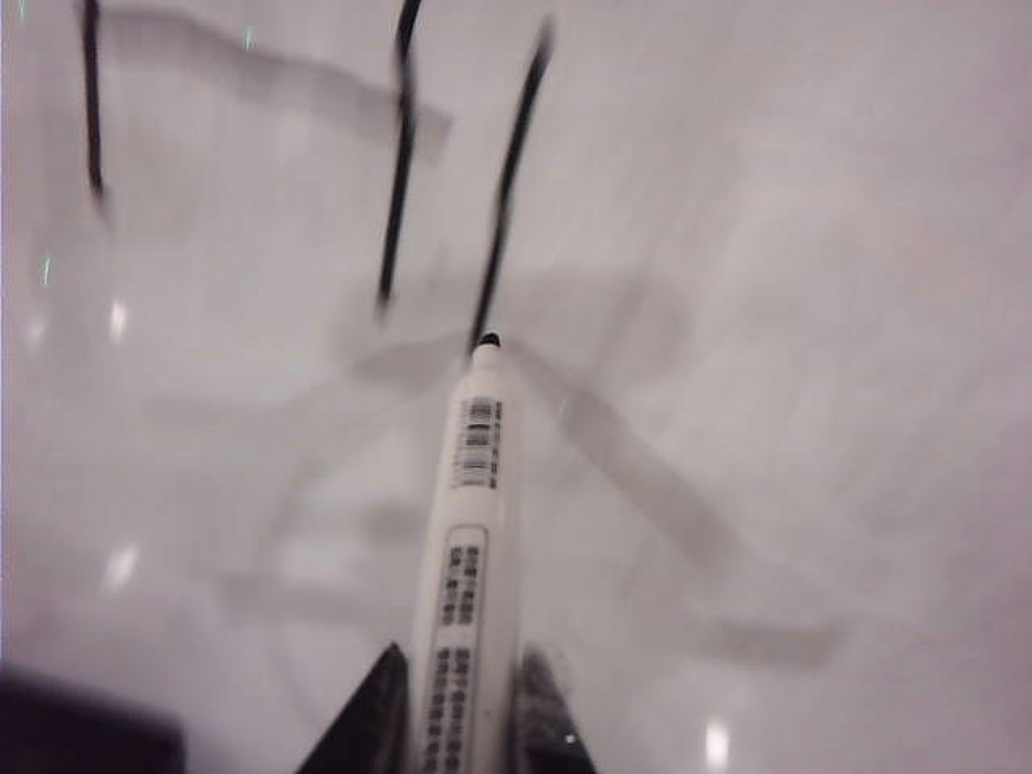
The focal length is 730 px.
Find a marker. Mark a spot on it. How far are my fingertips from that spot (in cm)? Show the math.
Where the fingertips would meet: at (456, 670), depth ≈ 9.6 cm
Marker: at (468, 605), depth ≈ 9.8 cm
Forward = object depth − fingertip depth = 9.8 − 9.6 = 0.2 cm
Right of the fingertips ≈ 0.1 cm
Down from the fingertips ≈ -0.8 cm
Total distance = √(forward² + right² + down²) = √(0.2² + 0.1² + (-0.8)²) = 0.8 cm
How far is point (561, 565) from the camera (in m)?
0.21
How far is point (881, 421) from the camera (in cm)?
17.1
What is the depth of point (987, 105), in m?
0.13
